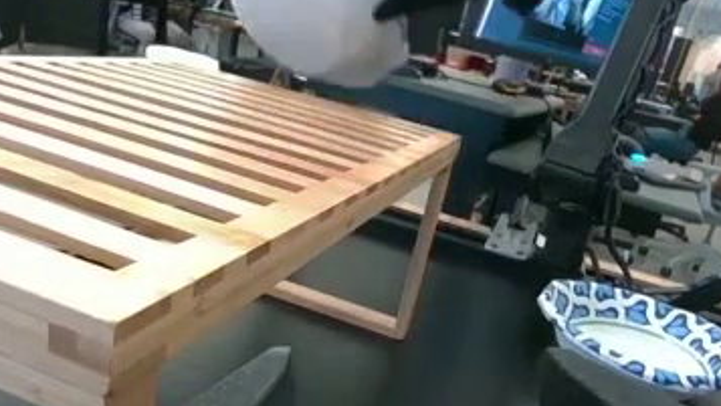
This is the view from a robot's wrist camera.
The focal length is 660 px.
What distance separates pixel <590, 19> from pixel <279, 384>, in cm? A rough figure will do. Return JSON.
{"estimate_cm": 111}
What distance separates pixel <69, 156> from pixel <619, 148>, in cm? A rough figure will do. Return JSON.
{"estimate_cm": 62}
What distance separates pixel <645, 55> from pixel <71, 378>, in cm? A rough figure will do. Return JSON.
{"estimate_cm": 68}
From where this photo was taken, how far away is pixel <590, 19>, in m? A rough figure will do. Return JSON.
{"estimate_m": 1.08}
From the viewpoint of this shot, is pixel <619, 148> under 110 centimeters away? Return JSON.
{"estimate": true}
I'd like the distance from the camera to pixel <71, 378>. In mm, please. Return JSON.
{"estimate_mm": 138}
